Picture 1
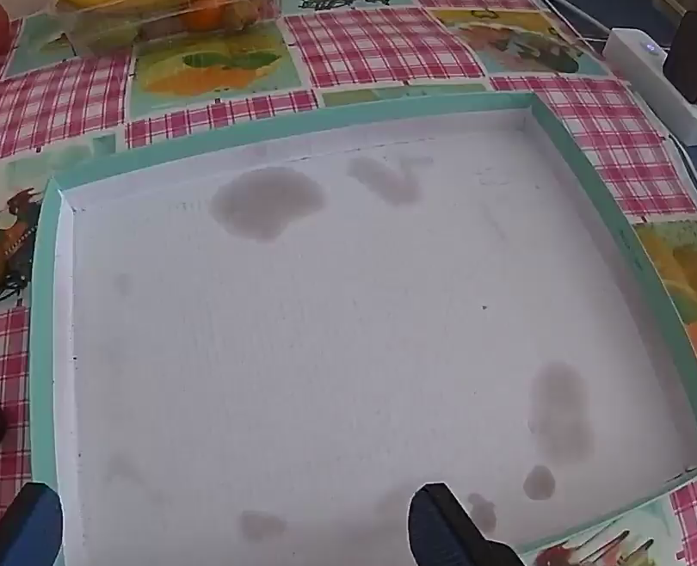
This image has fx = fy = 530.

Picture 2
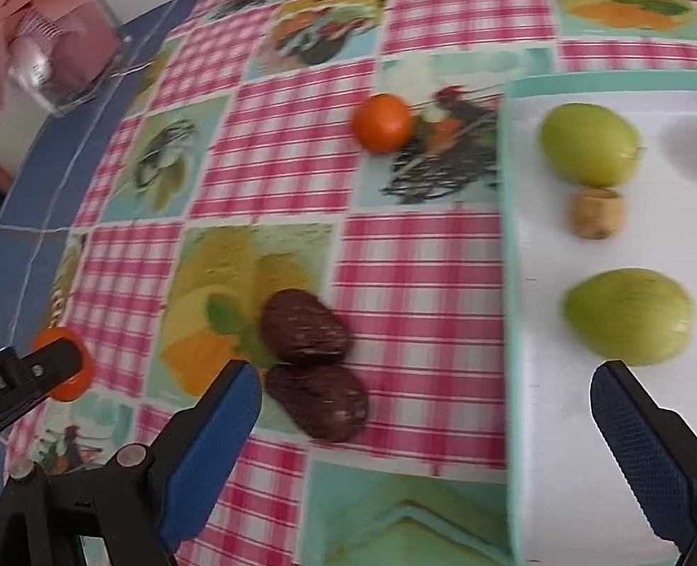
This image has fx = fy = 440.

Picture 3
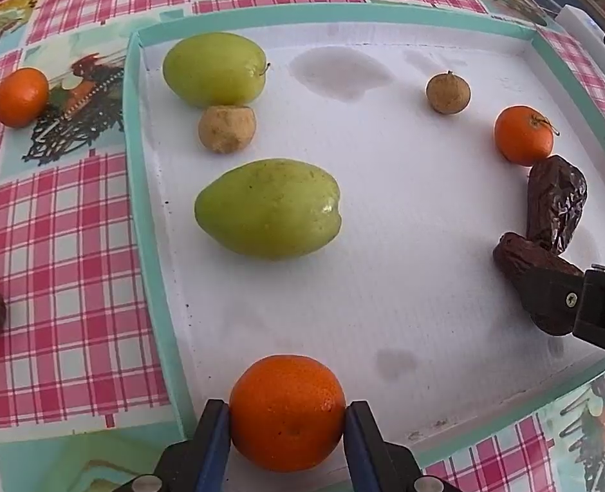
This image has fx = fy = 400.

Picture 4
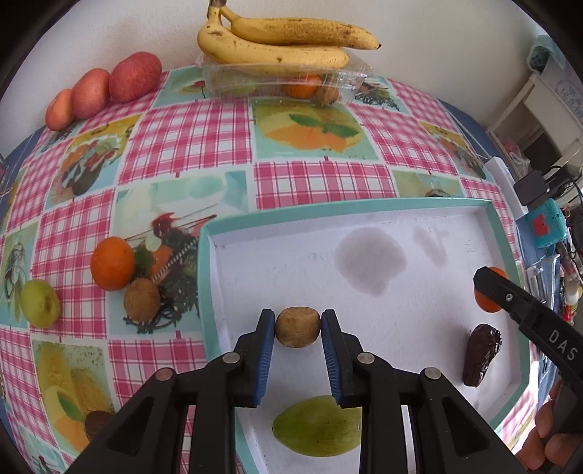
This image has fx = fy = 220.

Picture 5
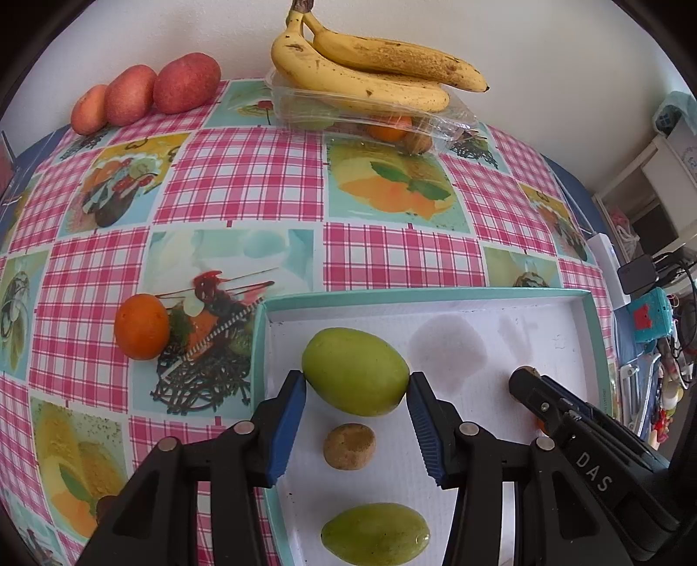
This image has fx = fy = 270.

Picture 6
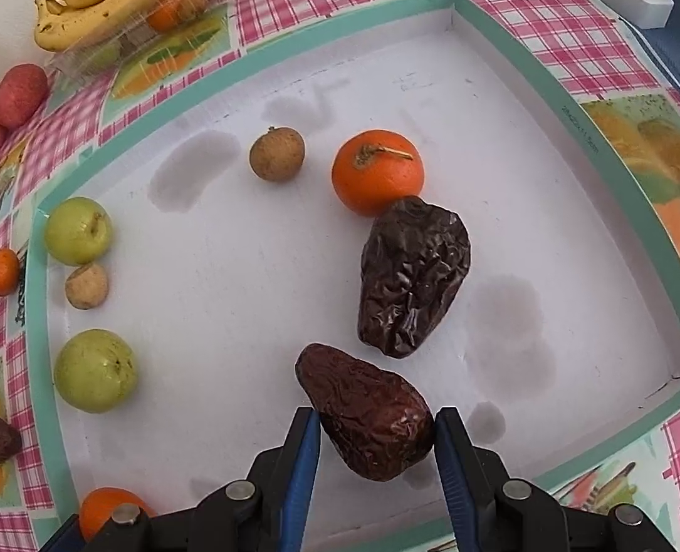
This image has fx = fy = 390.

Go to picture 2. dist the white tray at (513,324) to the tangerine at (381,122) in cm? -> 13.0
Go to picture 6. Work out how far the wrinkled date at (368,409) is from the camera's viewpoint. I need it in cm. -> 10.6
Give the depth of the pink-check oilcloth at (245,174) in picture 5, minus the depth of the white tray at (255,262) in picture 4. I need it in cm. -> 2.7
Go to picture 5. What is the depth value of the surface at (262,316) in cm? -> 11.8
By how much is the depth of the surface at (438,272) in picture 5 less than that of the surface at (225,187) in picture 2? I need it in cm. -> 10.6
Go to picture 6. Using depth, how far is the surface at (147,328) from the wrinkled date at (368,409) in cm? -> 12.5
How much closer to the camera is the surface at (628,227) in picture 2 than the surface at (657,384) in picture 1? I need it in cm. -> 6.4
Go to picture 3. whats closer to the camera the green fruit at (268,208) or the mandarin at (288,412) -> mandarin
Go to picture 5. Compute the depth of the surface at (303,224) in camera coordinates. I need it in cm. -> 16.6
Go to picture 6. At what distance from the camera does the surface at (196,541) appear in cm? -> 5.6
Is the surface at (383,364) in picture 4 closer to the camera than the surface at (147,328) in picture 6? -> yes
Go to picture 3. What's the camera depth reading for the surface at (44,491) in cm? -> 10.9
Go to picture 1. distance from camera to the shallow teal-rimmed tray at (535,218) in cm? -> 28.5
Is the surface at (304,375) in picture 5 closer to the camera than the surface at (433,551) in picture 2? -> yes
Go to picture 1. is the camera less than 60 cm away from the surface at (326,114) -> yes
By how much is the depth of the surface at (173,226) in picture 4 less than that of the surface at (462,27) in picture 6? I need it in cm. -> 3.9
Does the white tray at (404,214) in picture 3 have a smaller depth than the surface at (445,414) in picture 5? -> no
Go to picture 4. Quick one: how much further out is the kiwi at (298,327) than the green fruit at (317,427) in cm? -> 2.9
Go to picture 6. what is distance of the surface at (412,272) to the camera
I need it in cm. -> 12.2
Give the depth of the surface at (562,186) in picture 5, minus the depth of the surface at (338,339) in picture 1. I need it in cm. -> 7.5
